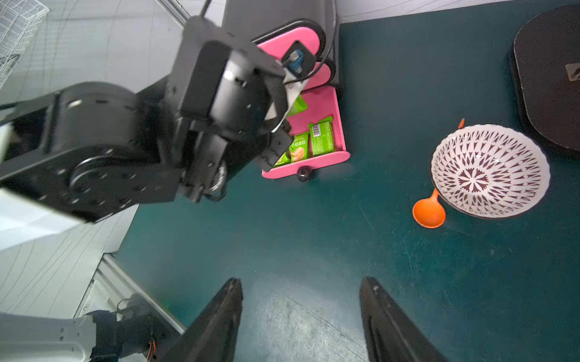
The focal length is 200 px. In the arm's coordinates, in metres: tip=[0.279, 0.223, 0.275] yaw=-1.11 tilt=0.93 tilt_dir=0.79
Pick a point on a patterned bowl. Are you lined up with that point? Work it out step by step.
Patterned bowl: pixel (439, 188)
Where the gripper would land if lowered straight down: (363, 276)
Gap right in the image ≈ 0.120 m
Gap up in the image ≈ 0.107 m
Image right, in the arm's axes = (cos(yaw), sin(yaw)) = (cos(-1.11), sin(-1.11)) = (0.445, -0.896)
Image up, in the arm's axes = (-sin(yaw), cos(yaw)) = (0.896, 0.445)
Move = gap right * image right + gap up * image up = 0.120 * (0.445, -0.896) + 0.107 * (0.896, 0.445) = (0.149, -0.060) m
Goal = tip + move = (0.279, 0.223) + (0.149, -0.060) = (0.428, 0.163) m
Length of the move = sqrt(0.149^2 + (-0.060)^2) = 0.161 m
Lined up (within 0.02 m)? 0.161 >= 0.02, so no
